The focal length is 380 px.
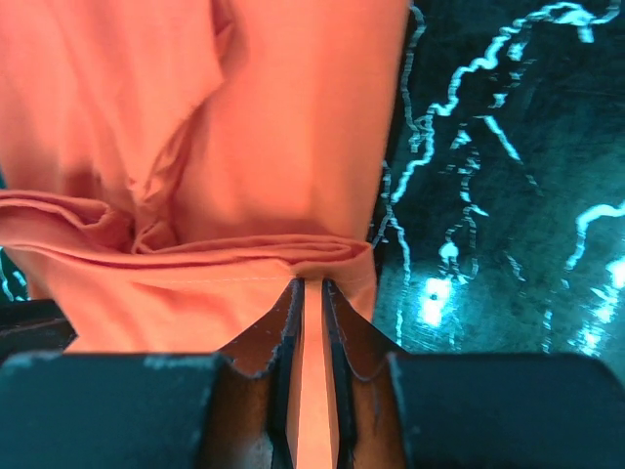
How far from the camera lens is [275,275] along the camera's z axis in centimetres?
15.7

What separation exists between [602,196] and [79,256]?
20.9 centimetres

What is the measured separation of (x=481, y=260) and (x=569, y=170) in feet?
0.14

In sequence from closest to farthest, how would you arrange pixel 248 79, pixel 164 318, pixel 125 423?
pixel 125 423, pixel 248 79, pixel 164 318

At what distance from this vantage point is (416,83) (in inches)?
5.00

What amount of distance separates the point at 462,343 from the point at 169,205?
139 mm

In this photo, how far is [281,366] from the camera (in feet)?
0.25

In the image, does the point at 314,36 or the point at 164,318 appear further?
the point at 164,318

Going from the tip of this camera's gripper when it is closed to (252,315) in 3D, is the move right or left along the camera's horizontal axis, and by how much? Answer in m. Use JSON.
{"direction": "left", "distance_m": 0.027}

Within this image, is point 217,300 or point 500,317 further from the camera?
point 217,300

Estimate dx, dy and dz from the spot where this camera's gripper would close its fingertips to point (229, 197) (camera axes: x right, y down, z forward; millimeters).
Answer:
(-35, -36, 10)

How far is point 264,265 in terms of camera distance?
0.15 meters

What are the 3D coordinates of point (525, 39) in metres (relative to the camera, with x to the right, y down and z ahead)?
(0.062, -0.059, 0.112)

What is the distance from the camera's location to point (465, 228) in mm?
140

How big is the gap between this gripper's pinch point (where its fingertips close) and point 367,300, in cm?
2.8

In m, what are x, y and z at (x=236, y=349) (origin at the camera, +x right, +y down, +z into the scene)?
(-0.017, 0.024, 0.082)

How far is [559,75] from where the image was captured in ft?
0.37

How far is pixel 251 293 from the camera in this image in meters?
0.17

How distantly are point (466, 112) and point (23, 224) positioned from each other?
0.660 ft

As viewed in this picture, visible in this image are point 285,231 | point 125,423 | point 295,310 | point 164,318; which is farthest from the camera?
point 164,318

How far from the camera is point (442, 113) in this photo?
0.420ft

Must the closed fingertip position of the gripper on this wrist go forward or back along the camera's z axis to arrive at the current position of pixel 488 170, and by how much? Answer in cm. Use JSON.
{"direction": "back", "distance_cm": 2.0}

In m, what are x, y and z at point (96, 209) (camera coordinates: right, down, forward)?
(-0.103, -0.014, 0.177)

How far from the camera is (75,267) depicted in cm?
19.5

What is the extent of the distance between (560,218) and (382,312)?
0.251ft

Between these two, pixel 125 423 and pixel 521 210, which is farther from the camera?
pixel 521 210

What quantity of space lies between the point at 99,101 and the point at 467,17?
0.14 meters
